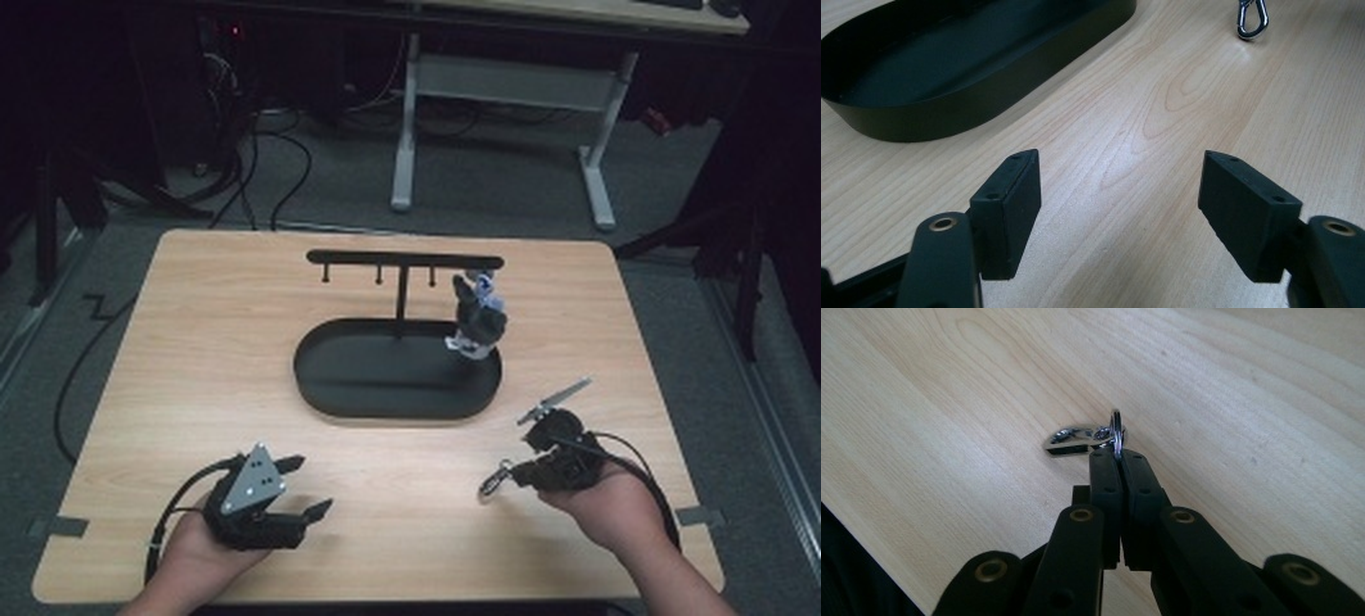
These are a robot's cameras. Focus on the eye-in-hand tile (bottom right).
[request] Need depth of the spot at pixel (1350, 450) from the camera. Use a full sentence.
[reply] The spot at pixel (1350, 450) lies at roughly 5.2 in from the camera.
[request] how about the spot at pixel (1351, 437), is it farther than 10 in from the camera
Reply YES or NO.
[reply] NO.
[request] Give me the range from the camera to the desk @ (1237, 404). Tell me briefly.
[reply] From the lens, the desk @ (1237, 404) is about 5.5 in away.
[request] The spot at pixel (911, 579) is how far from the camera? Use a full sentence.
[reply] Judging by eye, the spot at pixel (911, 579) is 6.2 in from the camera.
[request] Can you tell me whether the spot at pixel (941, 516) or the spot at pixel (1289, 514) is closer to the camera? Use a full sentence.
[reply] Out of the spot at pixel (941, 516) and the spot at pixel (1289, 514), closest to the camera is the spot at pixel (1289, 514).
[request] Check whether the distance from the camera to the spot at pixel (1285, 470) is below 3 in. Reply YES or NO.
[reply] NO.
[request] From this vantage point, how far off is the spot at pixel (1349, 554)? Use a full sentence.
[reply] The spot at pixel (1349, 554) lies at roughly 5.1 in from the camera.
